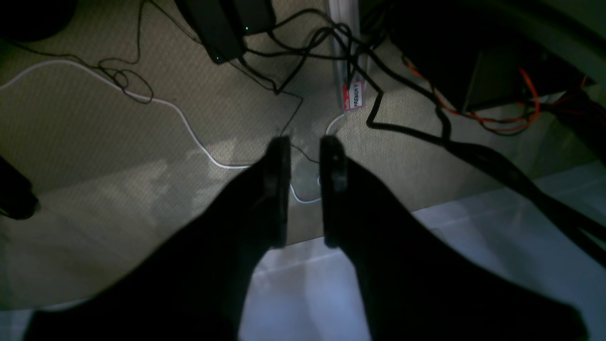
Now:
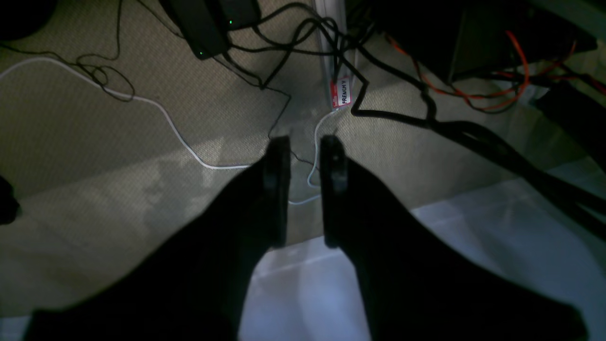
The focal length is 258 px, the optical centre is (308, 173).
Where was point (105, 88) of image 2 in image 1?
[125, 90]
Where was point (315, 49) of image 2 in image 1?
[328, 53]
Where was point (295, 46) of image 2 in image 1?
[309, 51]
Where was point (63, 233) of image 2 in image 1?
[82, 227]
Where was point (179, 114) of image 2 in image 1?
[195, 116]
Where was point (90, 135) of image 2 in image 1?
[110, 134]
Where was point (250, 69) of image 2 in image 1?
[264, 73]
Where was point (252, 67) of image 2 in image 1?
[265, 70]
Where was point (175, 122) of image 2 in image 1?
[190, 123]
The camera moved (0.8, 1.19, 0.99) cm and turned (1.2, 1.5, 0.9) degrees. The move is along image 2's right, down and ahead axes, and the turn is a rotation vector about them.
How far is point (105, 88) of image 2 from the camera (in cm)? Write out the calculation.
Same point in image 1: (125, 90)
Lens distortion: small
Without the rotation = (125, 90) rotated by (-1.2, -1.5, -0.9) degrees = (115, 97)
Shift in x = 115 - 105 = 10 px
Pixels from centre = 115 - 308 = -193 px
Depth = (focal length * move right - pixels from centre * move ahead) / shift = (258 * 0.8 - (-193) * 0.99) / 10 = (206.4 - (-191.07)) / 10 = 397.47 / 10 = 39.7 cm
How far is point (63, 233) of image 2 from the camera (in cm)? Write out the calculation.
Same point in image 1: (82, 227)
Lens distortion: small
Without the rotation = (82, 227) rotated by (-1.2, -1.5, -0.9) degrees = (70, 238)
Shift in x = 70 - 63 = 7 px, too small to triangulate
Depth by eye ≈ 60.2 cm
